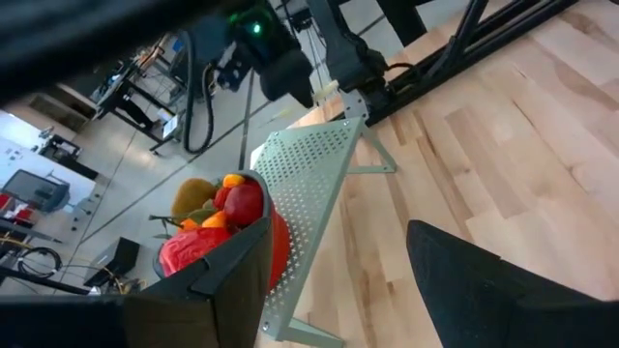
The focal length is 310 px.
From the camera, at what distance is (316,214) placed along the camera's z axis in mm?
413

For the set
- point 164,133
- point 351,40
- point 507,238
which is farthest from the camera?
point 164,133

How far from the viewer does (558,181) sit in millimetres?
377

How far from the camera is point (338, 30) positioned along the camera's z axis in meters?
0.54

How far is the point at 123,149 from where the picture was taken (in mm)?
5269

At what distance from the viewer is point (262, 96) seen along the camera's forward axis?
3.29 m

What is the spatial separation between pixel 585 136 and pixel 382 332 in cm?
35.6

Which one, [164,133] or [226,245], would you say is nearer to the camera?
[226,245]

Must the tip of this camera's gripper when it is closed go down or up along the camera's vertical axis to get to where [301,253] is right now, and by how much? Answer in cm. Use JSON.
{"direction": "down", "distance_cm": 7.7}

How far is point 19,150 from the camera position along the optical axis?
4591mm

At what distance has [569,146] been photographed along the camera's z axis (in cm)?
38.9

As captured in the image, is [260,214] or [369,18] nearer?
[260,214]

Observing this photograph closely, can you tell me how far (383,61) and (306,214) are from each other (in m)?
0.34

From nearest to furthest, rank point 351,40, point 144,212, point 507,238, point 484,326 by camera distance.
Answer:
point 484,326
point 507,238
point 351,40
point 144,212

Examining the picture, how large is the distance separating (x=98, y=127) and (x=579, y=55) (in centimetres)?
662.7

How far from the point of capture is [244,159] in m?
2.78

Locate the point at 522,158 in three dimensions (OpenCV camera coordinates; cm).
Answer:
(28.4, -2.5, 41.9)

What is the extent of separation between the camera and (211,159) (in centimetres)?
323.9

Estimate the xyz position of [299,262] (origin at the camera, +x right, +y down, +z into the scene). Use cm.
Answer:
(-1.6, 10.6, 38.8)

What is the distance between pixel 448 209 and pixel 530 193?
0.10 metres

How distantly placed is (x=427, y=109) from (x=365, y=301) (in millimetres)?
353

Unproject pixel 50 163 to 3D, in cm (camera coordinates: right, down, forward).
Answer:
(-403.8, -20.1, 478.4)

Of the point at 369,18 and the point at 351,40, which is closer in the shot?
the point at 351,40

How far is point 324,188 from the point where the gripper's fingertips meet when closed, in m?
0.32

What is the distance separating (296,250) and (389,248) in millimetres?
156

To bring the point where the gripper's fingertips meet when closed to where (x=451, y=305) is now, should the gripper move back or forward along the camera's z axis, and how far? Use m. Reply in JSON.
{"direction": "back", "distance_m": 0.030}

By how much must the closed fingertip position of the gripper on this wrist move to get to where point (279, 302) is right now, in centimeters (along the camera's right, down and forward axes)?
(-5.0, 13.1, 26.5)
